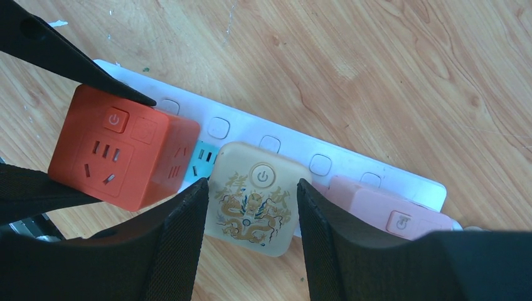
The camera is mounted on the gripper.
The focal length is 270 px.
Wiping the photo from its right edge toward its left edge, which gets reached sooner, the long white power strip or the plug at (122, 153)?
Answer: the long white power strip
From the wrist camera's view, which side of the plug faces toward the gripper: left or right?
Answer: right
